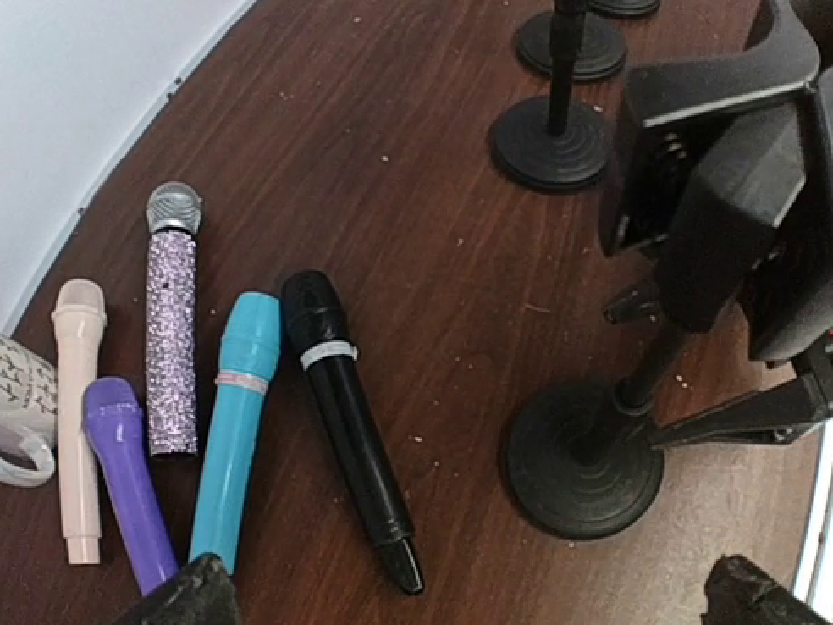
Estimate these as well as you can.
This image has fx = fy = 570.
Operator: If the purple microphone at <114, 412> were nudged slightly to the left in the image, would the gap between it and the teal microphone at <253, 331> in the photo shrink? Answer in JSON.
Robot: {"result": "no"}
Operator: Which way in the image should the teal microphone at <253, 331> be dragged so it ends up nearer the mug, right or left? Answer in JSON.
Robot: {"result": "left"}
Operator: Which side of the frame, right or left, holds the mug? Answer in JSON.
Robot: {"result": "left"}
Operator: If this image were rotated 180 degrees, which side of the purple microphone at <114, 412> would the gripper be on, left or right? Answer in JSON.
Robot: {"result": "left"}
